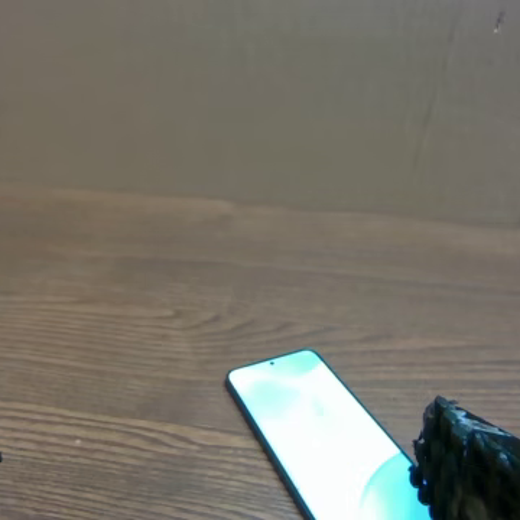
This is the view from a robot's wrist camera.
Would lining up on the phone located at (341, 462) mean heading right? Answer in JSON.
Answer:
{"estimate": true}
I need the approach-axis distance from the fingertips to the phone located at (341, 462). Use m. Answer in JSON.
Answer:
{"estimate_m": 0.125}
